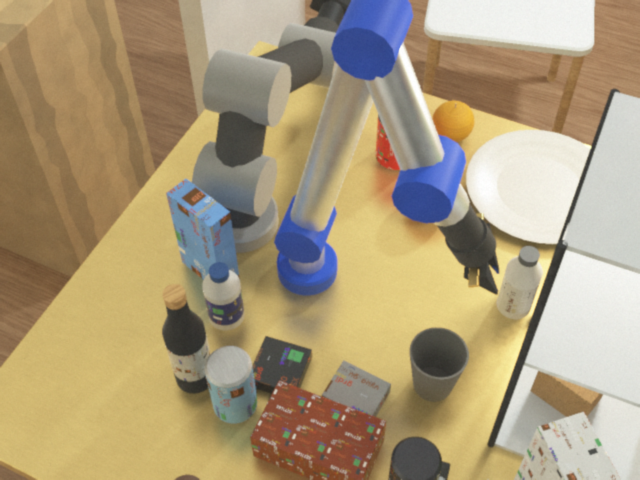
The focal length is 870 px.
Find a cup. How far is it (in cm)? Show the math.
Location: (437, 361)
Edge pixels: (436, 327), (444, 398)
Span in the image = √((444 − 436)² + (398 − 327)²) = 71 px
True span ≈ 10.7 cm
Distance from the camera = focal length × true span ÷ span in the image = 870 × 10.7 ÷ 71 = 131.1 cm
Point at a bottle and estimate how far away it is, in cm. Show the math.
Location: (223, 297)
Edge pixels: (205, 299), (241, 292)
Span in the image = √((241 − 205)² + (299 − 292)²) = 37 px
True span ≈ 5.5 cm
Distance from the camera = focal length × true span ÷ span in the image = 870 × 5.5 ÷ 37 = 129.3 cm
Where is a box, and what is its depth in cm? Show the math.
Location: (357, 389)
Edge pixels: (332, 378), (383, 402)
Span in the image = √((383 − 332)² + (402 − 378)²) = 56 px
True span ≈ 8.5 cm
Distance from the camera = focal length × true span ÷ span in the image = 870 × 8.5 ÷ 56 = 132.1 cm
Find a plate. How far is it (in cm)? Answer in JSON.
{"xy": [527, 182], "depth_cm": 155.9}
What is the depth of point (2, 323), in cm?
227.9
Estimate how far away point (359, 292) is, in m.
1.424
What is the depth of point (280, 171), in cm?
158.5
